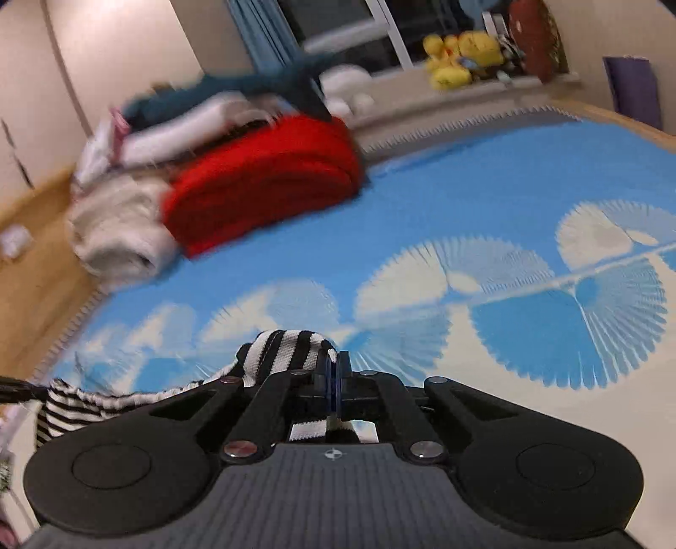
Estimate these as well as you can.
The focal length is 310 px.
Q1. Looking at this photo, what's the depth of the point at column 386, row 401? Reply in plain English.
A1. It's 8.1 cm away.

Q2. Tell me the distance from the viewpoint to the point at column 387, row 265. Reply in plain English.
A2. The point at column 387, row 265 sits about 48.3 cm away.

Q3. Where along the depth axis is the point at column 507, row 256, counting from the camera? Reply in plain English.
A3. It's about 38.5 cm away.

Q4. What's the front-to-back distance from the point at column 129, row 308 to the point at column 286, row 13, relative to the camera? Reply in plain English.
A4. Depth difference is 63.0 cm.

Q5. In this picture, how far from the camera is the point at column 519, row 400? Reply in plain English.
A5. Its depth is about 23.2 cm.

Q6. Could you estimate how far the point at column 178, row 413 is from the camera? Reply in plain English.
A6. About 7.1 cm.

